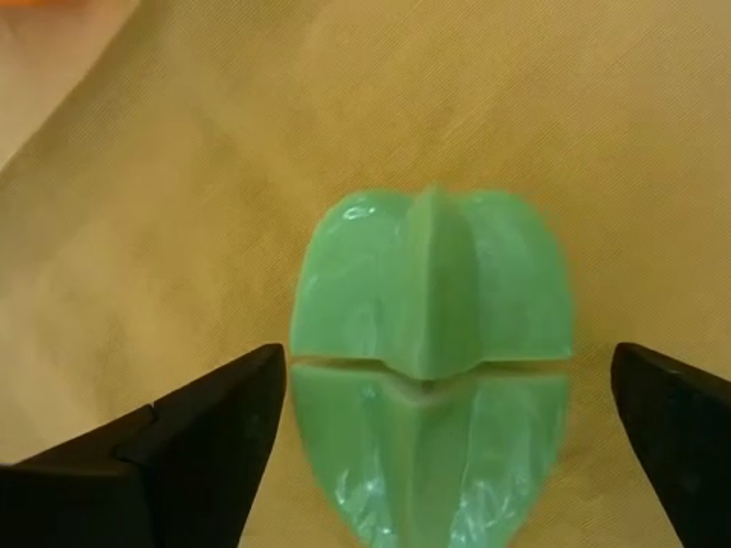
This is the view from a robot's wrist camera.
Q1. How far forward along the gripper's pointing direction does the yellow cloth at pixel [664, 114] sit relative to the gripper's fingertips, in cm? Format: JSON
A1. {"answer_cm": 1.9}

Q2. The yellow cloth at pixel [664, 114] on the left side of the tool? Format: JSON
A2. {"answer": false}

